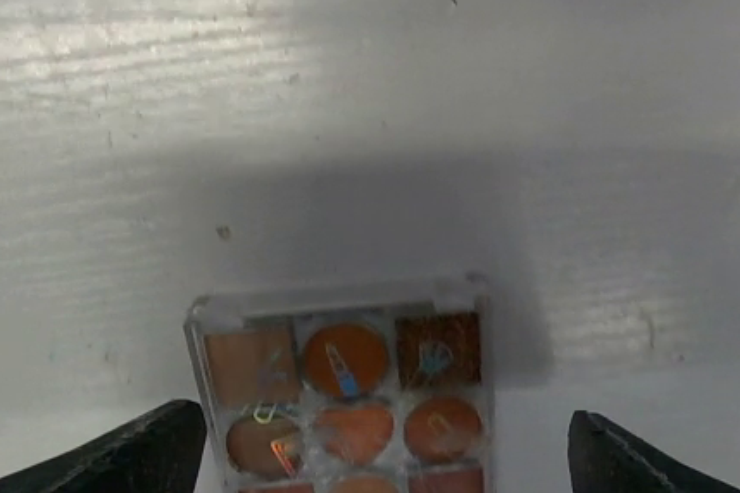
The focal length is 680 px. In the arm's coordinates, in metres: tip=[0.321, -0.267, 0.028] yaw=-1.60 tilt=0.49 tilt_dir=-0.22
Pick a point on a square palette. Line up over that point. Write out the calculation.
Square palette: at (349, 393)
Where the gripper would land: (379, 405)
Offset right in the picture ≈ -0.007 m
Offset up in the picture ≈ 0.003 m
Picture right, in the arm's axes = (cos(yaw), sin(yaw)) = (cos(-1.60), sin(-1.60)) = (-0.029, -1.000)
Picture up, in the arm's axes = (-sin(yaw), cos(yaw)) = (1.000, -0.029)
Move = offset right × picture right + offset up × picture up = -0.007 × (-0.029, -1.000) + 0.003 × (1.000, -0.029) = (0.003, 0.007) m
New position = tip + move = (0.321, -0.267) + (0.003, 0.007) = (0.324, -0.260) m
Distance to move = √(0.003² + 0.007²) = 0.008 m
Lined up before the move (within 0.02 m)? 0.008 < 0.02, so yes
